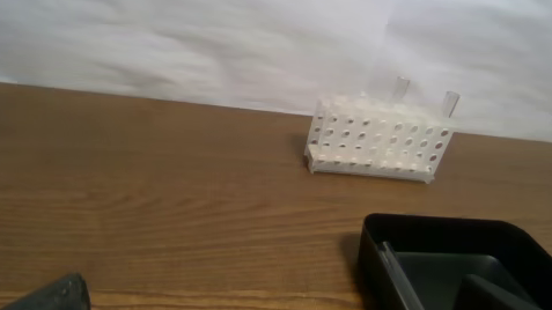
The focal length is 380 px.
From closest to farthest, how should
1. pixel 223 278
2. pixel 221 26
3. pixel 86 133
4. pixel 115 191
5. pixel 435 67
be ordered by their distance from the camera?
pixel 223 278 → pixel 115 191 → pixel 86 133 → pixel 221 26 → pixel 435 67

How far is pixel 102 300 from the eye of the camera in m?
0.279

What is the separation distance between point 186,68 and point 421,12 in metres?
0.386

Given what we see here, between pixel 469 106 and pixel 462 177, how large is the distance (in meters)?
0.202

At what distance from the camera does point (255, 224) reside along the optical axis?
387 mm

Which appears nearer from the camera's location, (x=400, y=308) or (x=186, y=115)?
(x=400, y=308)

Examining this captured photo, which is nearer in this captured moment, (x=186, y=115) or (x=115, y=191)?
(x=115, y=191)

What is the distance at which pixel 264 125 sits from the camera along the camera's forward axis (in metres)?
0.599

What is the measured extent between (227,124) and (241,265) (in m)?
0.288

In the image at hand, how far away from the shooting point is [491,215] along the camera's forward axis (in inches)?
19.25

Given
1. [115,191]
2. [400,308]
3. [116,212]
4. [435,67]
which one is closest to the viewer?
[400,308]

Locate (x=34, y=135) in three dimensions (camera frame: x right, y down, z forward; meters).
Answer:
(-0.298, -0.024, 0.455)

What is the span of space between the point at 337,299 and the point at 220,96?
0.406m

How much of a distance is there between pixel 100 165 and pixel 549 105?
0.799 meters

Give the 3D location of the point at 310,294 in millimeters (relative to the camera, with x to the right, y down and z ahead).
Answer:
(30, 121, 323)

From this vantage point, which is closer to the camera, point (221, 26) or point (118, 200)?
point (118, 200)

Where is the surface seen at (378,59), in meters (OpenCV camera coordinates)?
(0.172, -0.160, 0.631)

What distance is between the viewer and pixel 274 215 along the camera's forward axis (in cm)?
40.6

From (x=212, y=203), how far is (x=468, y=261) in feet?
0.907

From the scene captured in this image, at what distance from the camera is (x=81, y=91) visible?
587 millimetres

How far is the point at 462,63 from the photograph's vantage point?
656 millimetres

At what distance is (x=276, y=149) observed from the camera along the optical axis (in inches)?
21.12

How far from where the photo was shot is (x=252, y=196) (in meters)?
0.431
